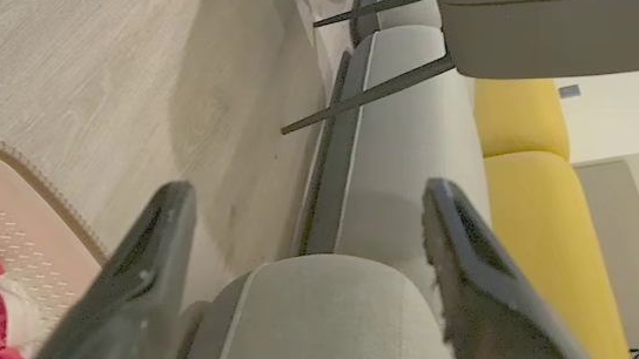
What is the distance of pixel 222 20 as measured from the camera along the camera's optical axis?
3.547 ft

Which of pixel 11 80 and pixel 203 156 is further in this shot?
pixel 203 156

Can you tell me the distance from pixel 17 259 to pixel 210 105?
1.790 feet

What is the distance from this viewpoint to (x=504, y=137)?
86.00 inches

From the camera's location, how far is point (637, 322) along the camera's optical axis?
197.4 centimetres

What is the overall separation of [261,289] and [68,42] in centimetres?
40.0

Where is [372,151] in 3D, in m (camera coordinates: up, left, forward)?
(0.070, -0.126, 1.357)

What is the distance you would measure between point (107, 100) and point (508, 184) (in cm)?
161.9

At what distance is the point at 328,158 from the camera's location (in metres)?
1.403

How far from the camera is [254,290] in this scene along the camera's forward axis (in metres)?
0.775

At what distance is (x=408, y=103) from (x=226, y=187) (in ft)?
2.090

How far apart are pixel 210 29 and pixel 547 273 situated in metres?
1.272

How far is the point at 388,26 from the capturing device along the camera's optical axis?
189.9 centimetres

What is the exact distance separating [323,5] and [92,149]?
1153 millimetres

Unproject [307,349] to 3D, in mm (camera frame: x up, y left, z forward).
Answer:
(-194, 14, 683)

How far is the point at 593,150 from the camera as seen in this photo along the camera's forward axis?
8.178ft

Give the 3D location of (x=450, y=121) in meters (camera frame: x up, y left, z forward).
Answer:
(0.151, -0.331, 1.437)

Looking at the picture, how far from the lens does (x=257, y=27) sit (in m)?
1.235

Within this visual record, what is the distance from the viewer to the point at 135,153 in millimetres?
792
